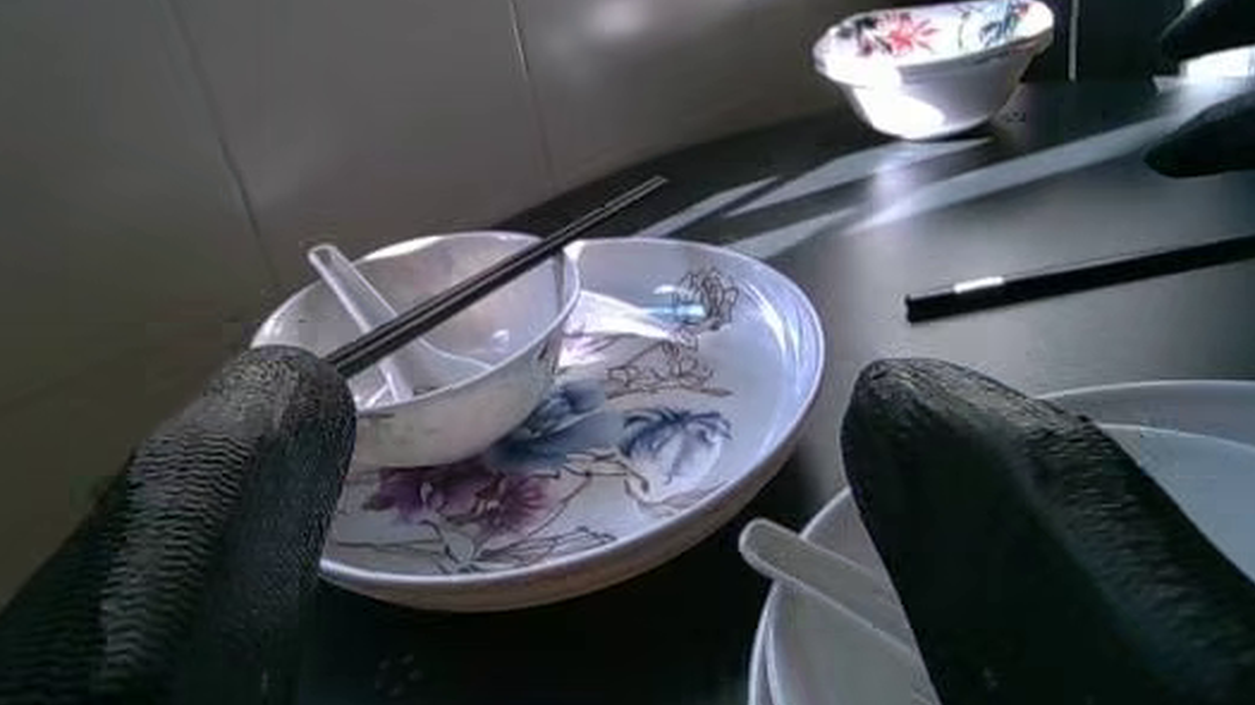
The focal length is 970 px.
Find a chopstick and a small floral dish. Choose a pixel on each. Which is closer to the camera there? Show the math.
Chopstick: at (362, 354), depth ≈ 34.3 cm
Small floral dish: at (928, 70), depth ≈ 53.9 cm
Depths: 34.3 < 53.9
Closer to the camera: chopstick
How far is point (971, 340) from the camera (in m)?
0.380
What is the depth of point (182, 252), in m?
0.521
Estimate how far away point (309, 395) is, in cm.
9.1
